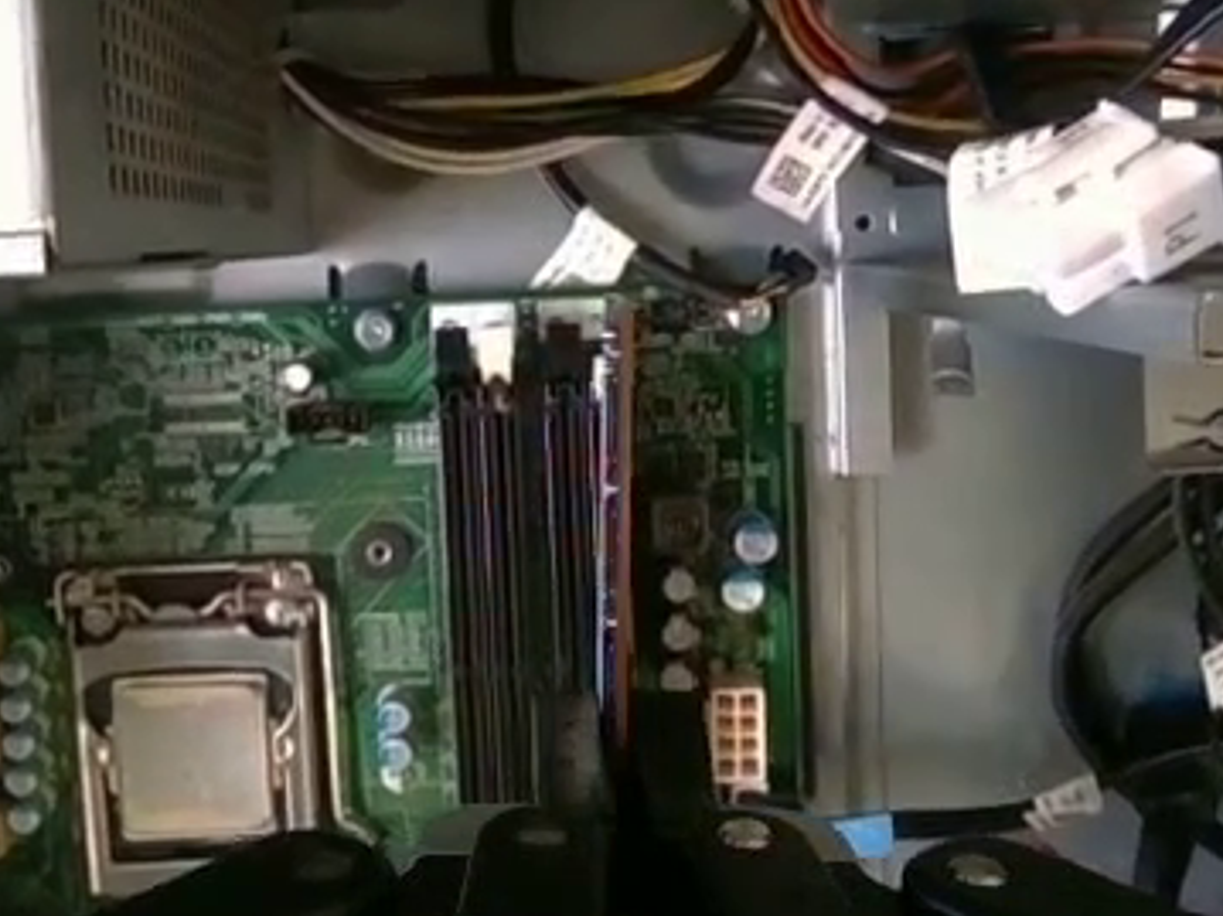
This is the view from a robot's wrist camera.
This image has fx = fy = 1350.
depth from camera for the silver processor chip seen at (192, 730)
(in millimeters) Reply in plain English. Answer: The z-distance from the camera to the silver processor chip seen at (192, 730) is 261 millimeters.
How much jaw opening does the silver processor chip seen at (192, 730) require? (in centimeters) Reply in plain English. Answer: The span of the silver processor chip seen at (192, 730) from edge to edge is 3.1 centimeters.
